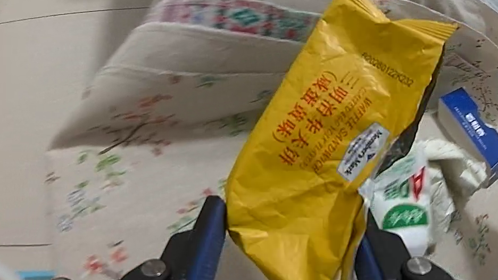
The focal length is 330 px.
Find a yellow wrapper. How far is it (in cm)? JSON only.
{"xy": [355, 85], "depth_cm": 10.9}
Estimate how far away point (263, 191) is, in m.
0.105
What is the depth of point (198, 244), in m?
0.086
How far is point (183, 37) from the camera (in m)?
0.183
